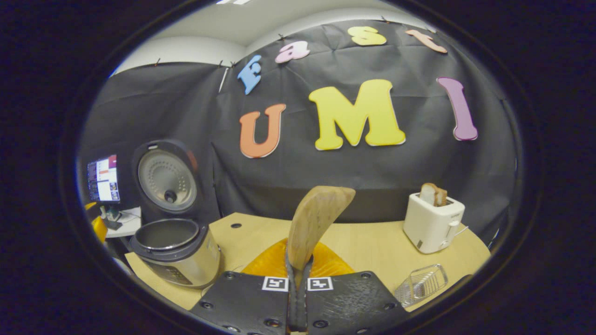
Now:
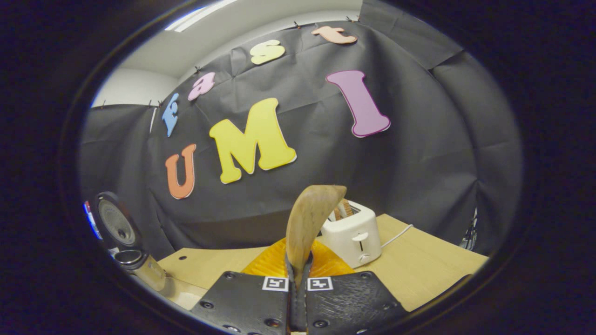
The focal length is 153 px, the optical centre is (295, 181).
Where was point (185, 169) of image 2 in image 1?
[267, 127]
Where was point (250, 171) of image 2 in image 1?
[354, 143]
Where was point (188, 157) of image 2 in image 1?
[274, 116]
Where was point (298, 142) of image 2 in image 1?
[408, 128]
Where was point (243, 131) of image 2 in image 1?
[352, 102]
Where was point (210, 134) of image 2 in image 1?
[310, 97]
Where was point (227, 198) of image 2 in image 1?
[317, 166]
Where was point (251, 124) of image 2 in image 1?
[362, 98]
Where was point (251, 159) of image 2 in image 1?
[358, 131]
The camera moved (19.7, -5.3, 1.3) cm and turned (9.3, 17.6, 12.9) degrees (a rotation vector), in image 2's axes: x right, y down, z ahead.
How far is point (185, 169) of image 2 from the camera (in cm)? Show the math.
In image 1: (267, 127)
Lens distortion: too large to triangulate
Depth by eye ≈ 67.6 cm
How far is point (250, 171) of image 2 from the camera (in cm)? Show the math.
In image 1: (354, 143)
Lens distortion: too large to triangulate
Depth by eye ≈ 57.9 cm
